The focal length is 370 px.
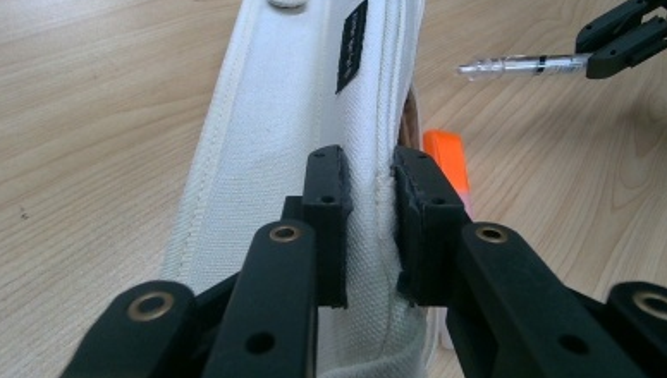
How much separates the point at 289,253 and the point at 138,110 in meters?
0.159

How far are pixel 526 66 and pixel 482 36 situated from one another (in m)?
0.108

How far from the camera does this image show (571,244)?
0.730ft

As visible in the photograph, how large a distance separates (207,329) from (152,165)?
0.134m

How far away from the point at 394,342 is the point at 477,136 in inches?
7.40

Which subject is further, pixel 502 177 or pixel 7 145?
pixel 502 177

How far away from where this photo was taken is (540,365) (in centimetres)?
4.7

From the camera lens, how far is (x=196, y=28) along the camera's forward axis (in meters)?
0.227

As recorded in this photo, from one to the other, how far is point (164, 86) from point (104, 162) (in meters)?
0.053

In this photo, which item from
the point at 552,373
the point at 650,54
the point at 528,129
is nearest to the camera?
the point at 552,373

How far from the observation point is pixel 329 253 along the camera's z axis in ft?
0.285

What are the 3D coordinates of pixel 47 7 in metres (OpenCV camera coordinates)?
(-0.158, -0.100, 0.208)

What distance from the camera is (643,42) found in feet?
0.671

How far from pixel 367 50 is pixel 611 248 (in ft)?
0.669

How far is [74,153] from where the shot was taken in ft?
0.569

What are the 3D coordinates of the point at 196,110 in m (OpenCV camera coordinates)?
(-0.073, -0.042, 0.200)

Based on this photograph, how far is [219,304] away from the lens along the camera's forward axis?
0.235 ft

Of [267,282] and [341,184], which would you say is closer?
[267,282]

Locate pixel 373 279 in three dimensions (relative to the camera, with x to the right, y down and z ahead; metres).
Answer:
(0.010, 0.023, 0.094)

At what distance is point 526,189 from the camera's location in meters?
0.234

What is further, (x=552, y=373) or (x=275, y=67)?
(x=275, y=67)

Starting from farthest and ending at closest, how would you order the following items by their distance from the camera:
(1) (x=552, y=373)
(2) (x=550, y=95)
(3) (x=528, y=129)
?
(2) (x=550, y=95) > (3) (x=528, y=129) > (1) (x=552, y=373)

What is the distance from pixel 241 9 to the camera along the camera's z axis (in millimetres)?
228
